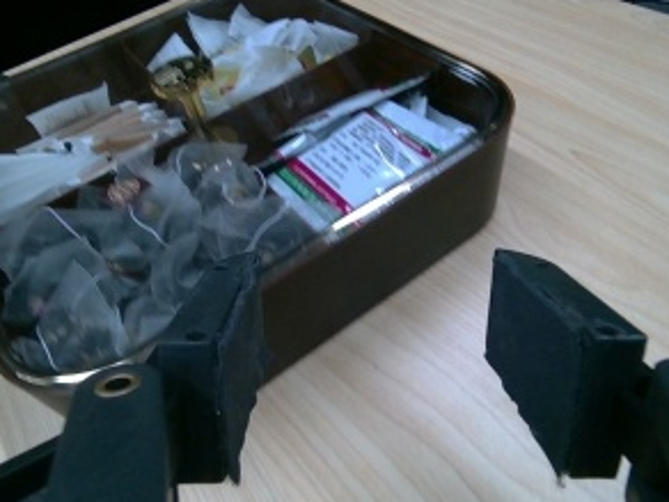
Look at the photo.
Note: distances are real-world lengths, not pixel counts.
[request] Determine the distance from the spot at pixel (285,97) to the spot at pixel (150,333). A rough figure will do.
[reply] 7 inches.
[request] Measure the spot at pixel (92,88) to the spot at pixel (51,173), straight line. A rough figure will do.
[reply] 4 inches.
[request] distance from the spot at pixel (482,335) to the spot at pixel (420,154)? A rough figure will do.
[reply] 4 inches.
[request] Find the distance between the spot at pixel (285,97) and the camera. A rough figure will do.
[reply] 12 inches.
[request] How far from the camera would you say the spot at pixel (51,173) is? A rough figure will do.
[reply] 10 inches.
[request] What's the depth of the spot at pixel (35,193) in this frame? A rough figure will do.
[reply] 10 inches.
[request] Give me the range from the camera to the spot at pixel (150,333). A rough figure will do.
[reply] 7 inches.
[request] If I'm looking through this camera, how far away is the spot at pixel (420,154)? A rough figure will do.
[reply] 9 inches.
